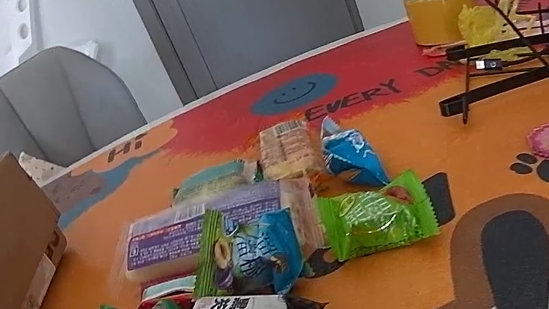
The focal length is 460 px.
<question>The green packet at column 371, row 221 stays put while the tape roll is moved to it. Is that move closer to the camera or farther from the camera?</question>
<answer>closer</answer>
<question>Given a 1.3 centimetres finger opening, is the green packet too wide?</question>
<answer>Yes.</answer>
<question>Where is the green packet vertically in the frame compared to the tape roll, up or down?</question>
<answer>down</answer>
